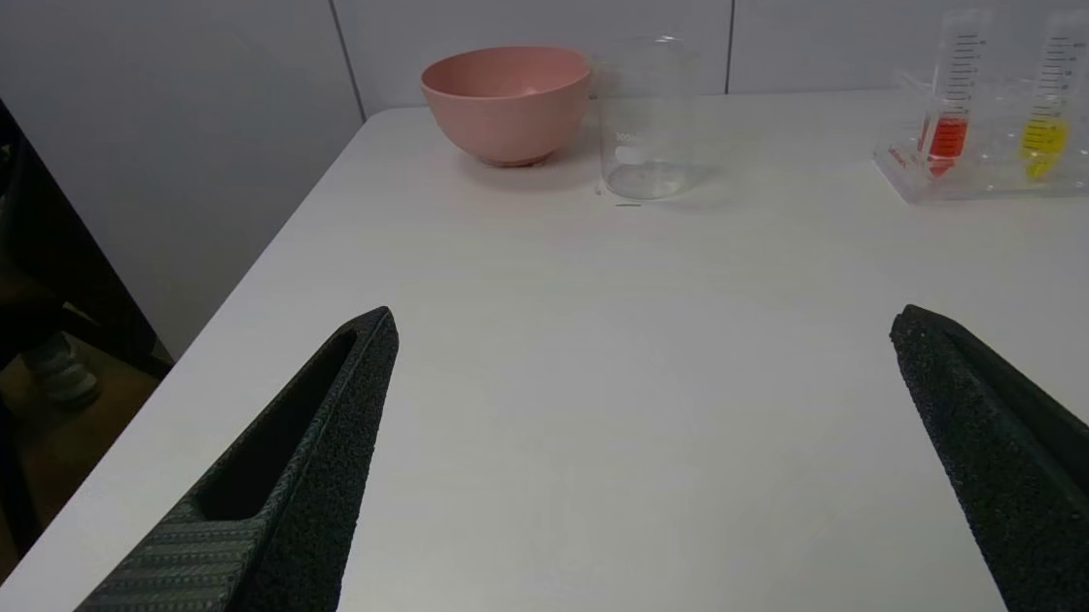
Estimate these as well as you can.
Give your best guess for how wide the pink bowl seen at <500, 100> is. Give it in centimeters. about 12.7 centimeters
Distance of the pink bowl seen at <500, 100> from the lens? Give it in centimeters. about 48.0 centimeters
